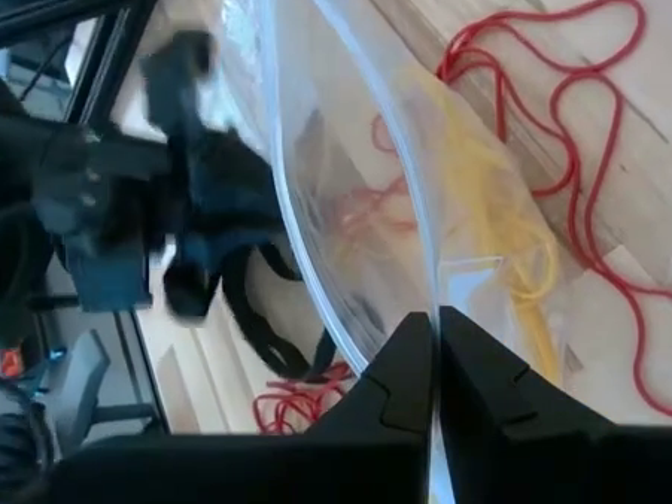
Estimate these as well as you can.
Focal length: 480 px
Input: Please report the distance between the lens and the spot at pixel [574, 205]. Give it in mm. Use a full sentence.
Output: The camera is separated from the spot at pixel [574, 205] by 198 millimetres.
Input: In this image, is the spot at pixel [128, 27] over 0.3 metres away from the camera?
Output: yes
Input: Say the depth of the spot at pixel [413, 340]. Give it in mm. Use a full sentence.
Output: From the viewpoint of this photo, the spot at pixel [413, 340] is 84 millimetres away.
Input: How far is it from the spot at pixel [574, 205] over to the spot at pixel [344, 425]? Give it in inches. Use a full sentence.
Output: The direct distance between the spot at pixel [574, 205] and the spot at pixel [344, 425] works out to 6.9 inches.
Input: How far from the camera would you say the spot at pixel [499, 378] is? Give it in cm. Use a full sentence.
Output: The spot at pixel [499, 378] lies at roughly 6.9 centimetres from the camera.
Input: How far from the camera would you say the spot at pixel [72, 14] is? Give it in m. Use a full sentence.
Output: Measured from the camera, the spot at pixel [72, 14] is 0.489 metres away.
